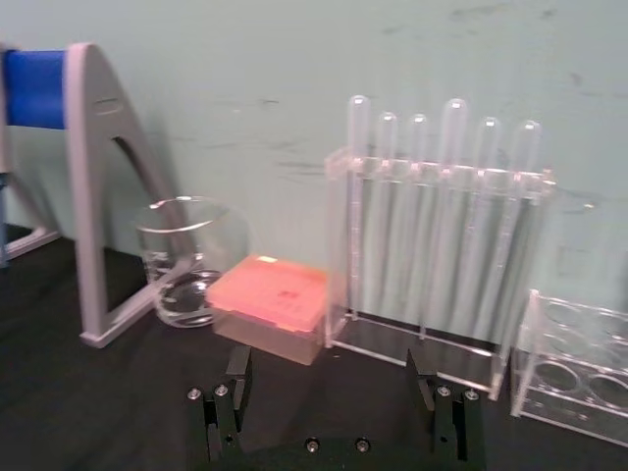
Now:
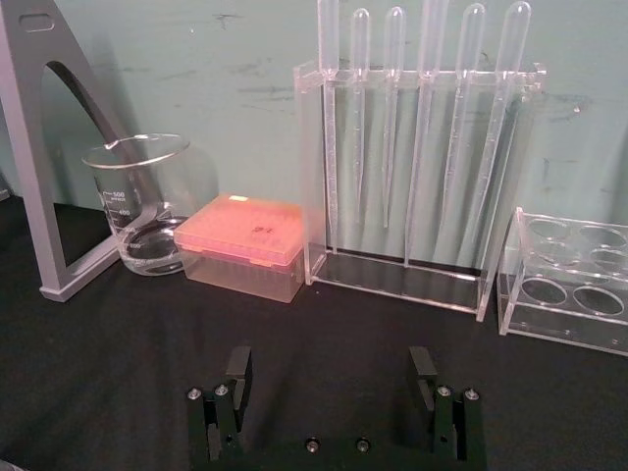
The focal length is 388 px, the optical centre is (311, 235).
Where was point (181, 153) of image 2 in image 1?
[219, 218]
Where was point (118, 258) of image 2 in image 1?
[152, 308]
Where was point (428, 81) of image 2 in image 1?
[446, 178]
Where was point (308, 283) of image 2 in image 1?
[328, 346]
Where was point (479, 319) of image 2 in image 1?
[492, 398]
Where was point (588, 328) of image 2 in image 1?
[601, 418]
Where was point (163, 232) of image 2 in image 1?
[195, 284]
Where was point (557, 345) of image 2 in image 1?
[570, 434]
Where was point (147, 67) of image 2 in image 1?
[194, 137]
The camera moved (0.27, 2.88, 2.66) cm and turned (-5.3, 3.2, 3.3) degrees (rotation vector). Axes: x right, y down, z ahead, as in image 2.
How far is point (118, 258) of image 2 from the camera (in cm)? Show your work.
Match in image 1: (152, 308)
Lens distortion: small
With the camera's turn undone = (152, 308) rotated by (5.3, -3.2, -3.3) degrees = (132, 282)
Shift in y = 282 − 258 = 24 px
Pixels from centre = 282 − 235 = 47 px
Depth = (focal length × move down − pixels from centre × move ahead) / shift = (388 × 2.88 − 47 × 2.66) / 24 = (1117.44 − 125.02) / 24 = 992.42 / 24 = 41.4 cm
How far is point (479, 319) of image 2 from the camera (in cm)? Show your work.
Match in image 1: (492, 398)
Lens distortion: small
With the camera's turn undone = (492, 398) rotated by (5.3, -3.2, -3.3) degrees = (469, 345)
Shift in y = 345 − 319 = 26 px
Pixels from centre = 345 − 235 = 110 px
Depth = (focal length × move down − pixels from centre × move ahead) / shift = (388 × 2.88 − 110 × 2.66) / 26 = (1117.44 − 292.6) / 26 = 824.84 / 26 = 31.7 cm
